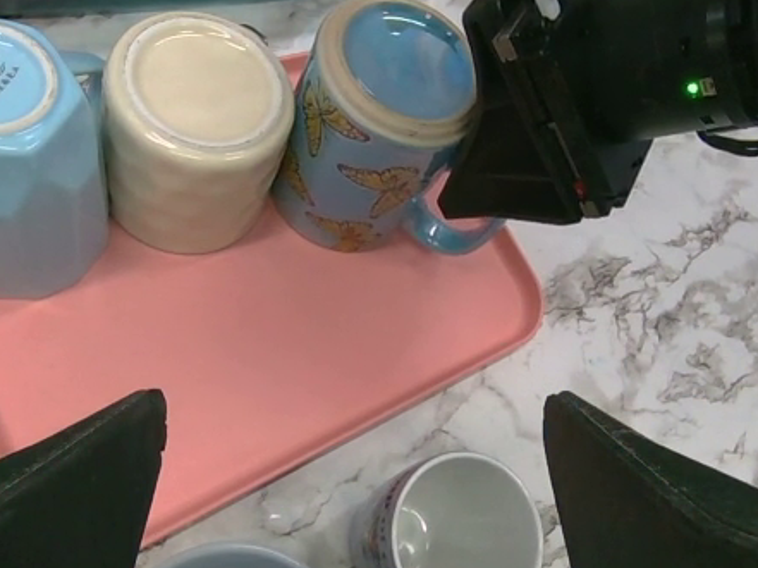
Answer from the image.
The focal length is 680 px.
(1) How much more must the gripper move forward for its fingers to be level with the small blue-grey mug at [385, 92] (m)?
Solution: 0.184 m forward.
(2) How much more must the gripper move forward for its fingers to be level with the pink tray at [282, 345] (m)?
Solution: 0.140 m forward.
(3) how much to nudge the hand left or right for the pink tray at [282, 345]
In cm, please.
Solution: About 4.6 cm left.
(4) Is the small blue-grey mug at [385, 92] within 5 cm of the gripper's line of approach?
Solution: yep
